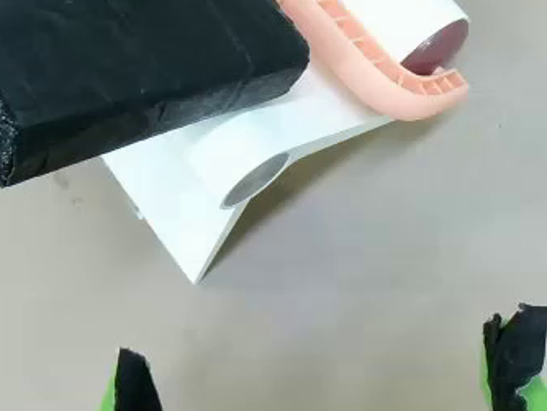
Query: Is the spot at column 130, row 85 farther from the camera than the spot at column 282, row 216, or is it the other way around?
Result: spot at column 282, row 216
Query: How far into the scene is the spot at column 508, row 97, counting from the camera in centimetres? Roughly is fine. Digits only.
Result: 23
Query: What depth does the camera see the spot at column 364, row 382 at in centimetres? Roughly is fine. Digits only.
Result: 23
Query: I need to know if the spot at column 41, row 320 is closer than 50 cm to the camera. True or false?
Result: true
Query: how far away is the spot at column 402, row 349 from the camera in this shot
Use centimetres. Roughly is fine. Digits only.
Result: 23
Query: In this picture, how far from the camera is the spot at column 94, row 303 in centimetres? Roughly is fine. Digits only.
Result: 26
Query: How much is the distance from the spot at column 94, row 303 to the spot at column 364, row 382 in centimetres? Roughly is fine. Digits only.
Result: 12
